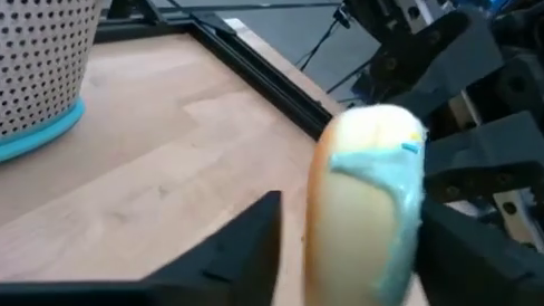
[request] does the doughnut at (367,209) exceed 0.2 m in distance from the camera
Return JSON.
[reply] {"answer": false}
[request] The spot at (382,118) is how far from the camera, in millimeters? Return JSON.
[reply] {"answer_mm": 84}
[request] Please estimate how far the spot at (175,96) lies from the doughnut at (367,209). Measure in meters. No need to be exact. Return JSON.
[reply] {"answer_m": 0.41}
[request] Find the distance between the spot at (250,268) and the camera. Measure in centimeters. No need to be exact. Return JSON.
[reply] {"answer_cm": 7}
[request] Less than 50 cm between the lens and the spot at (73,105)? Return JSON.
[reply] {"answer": true}
